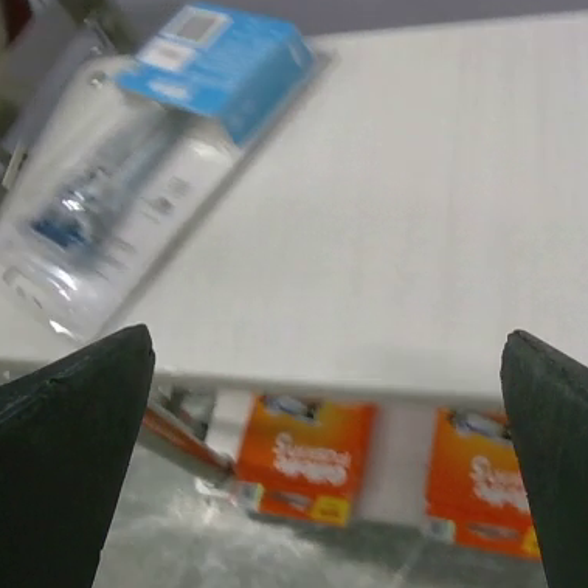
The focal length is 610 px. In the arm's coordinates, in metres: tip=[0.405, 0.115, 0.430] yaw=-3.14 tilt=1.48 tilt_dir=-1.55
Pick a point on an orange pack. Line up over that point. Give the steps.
Orange pack: at (303, 453)
Where the gripper would land: (472, 578)
Error right in the picture ~ -0.115 m
Error up in the picture ~ 0.082 m
Picture right, in the arm's axes = (cos(yaw), sin(yaw)) = (cos(-3.14), sin(-3.14)) = (-1.000, -0.002)
Picture up, in the arm's axes = (-sin(yaw), cos(yaw)) = (0.002, -1.000)
Move = error right * picture right + error up * picture up = -0.115 * (-1.000, -0.002) + 0.082 * (0.002, -1.000) = (0.115, -0.082) m
Target = tip + move = (0.405, 0.115) + (0.115, -0.082) = (0.520, 0.033) m
Distance to move = sqrt(0.115**2 + (-0.082)**2) = 0.141 m
Lined up already (within 0.02 m)? 0.141 >= 0.02, so no
